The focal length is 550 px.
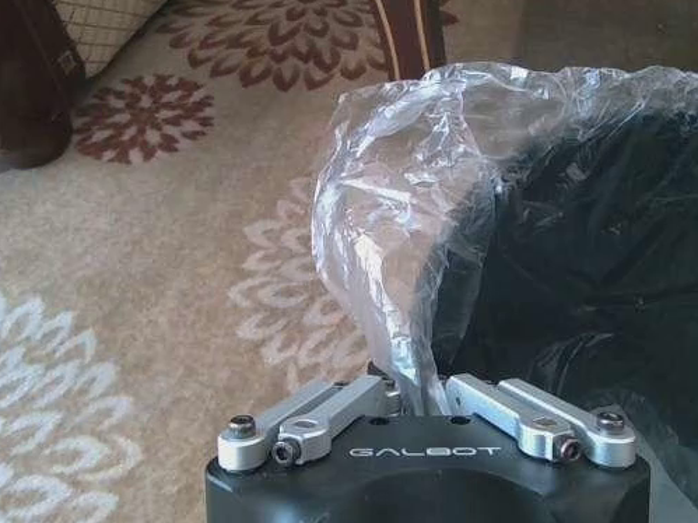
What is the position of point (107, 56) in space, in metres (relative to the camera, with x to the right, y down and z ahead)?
(-0.383, -0.326, 0.880)

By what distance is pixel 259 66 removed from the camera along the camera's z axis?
37.41 inches

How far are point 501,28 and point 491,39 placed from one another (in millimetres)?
46

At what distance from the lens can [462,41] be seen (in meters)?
0.978

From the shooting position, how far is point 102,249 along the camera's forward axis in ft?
2.357

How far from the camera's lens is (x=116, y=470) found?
55.3 cm

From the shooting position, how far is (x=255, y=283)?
26.81 inches

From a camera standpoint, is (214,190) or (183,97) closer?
(214,190)

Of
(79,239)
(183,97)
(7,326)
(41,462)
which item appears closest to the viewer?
(41,462)

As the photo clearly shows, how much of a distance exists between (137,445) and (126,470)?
2.5 cm

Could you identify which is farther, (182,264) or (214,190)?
(214,190)

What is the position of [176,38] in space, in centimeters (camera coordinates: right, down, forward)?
(-31.2, -40.7, 100.4)

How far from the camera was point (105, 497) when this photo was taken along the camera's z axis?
538 millimetres

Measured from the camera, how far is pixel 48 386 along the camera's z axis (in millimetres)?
607

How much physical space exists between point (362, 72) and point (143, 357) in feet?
1.917

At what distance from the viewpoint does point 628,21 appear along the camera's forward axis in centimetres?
101.5

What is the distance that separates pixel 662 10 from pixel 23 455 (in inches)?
49.60
